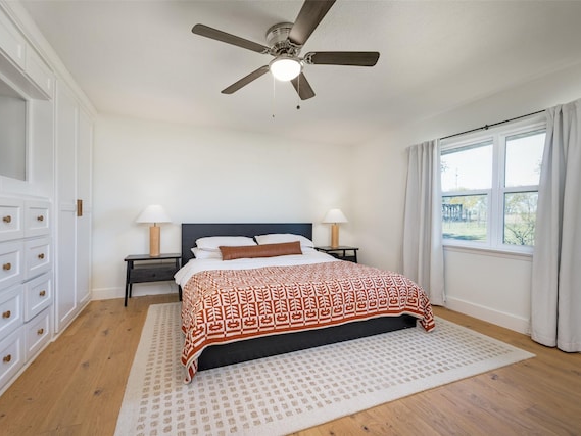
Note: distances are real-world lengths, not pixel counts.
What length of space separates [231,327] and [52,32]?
8.35 ft

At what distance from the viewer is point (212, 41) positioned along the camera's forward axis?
81.3 inches

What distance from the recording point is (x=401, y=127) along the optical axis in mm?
4011

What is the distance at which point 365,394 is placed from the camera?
5.63ft

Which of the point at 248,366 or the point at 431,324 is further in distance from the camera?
the point at 431,324

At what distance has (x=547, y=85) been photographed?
8.35ft

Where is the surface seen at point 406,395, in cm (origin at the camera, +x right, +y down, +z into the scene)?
(73, 112, 172)

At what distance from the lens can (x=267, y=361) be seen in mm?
2092

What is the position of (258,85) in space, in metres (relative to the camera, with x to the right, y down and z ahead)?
(-0.32, -1.34, 2.74)

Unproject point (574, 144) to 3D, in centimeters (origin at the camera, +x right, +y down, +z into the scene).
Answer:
(237, -61, 232)

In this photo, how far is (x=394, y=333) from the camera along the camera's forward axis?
261 cm

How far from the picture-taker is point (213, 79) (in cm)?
261

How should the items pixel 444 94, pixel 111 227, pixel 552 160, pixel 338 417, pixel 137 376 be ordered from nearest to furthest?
1. pixel 338 417
2. pixel 137 376
3. pixel 552 160
4. pixel 444 94
5. pixel 111 227

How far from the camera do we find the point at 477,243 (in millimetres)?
3190

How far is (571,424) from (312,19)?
260 centimetres

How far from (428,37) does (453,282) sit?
2676 mm

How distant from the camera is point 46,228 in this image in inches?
87.0

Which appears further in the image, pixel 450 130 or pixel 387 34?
pixel 450 130

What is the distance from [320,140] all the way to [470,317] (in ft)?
10.9

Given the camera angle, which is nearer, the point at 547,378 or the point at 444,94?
the point at 547,378

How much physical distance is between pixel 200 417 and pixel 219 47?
99.4 inches

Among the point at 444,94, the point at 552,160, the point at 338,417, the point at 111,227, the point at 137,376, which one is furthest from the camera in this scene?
the point at 111,227

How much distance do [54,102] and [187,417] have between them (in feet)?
8.90
